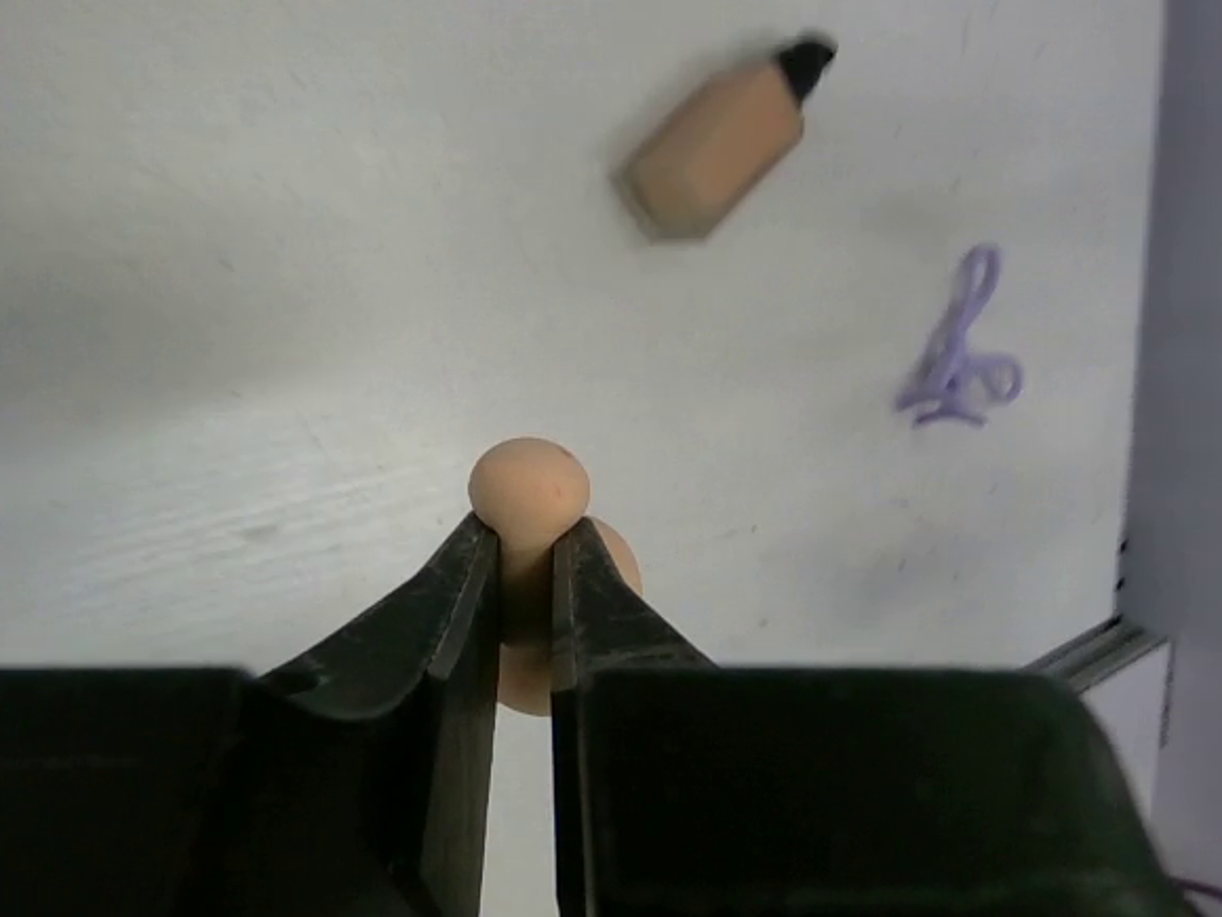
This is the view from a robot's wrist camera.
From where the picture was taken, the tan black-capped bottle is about 27.9 centimetres away.
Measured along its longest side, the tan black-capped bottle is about 9.3 centimetres.
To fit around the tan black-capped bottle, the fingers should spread 3.8 centimetres.
